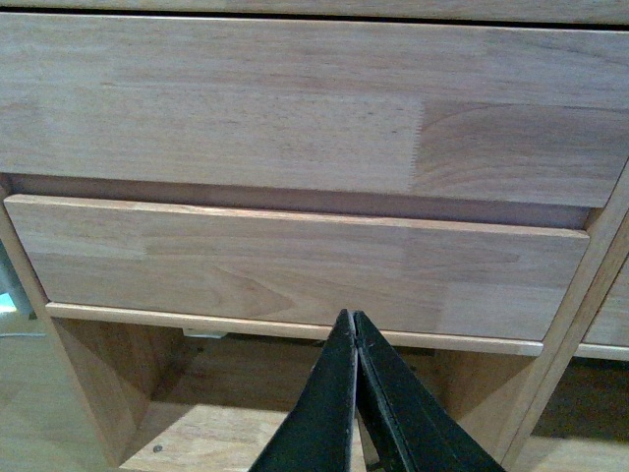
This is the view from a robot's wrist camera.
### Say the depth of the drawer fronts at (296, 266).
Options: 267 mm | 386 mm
386 mm

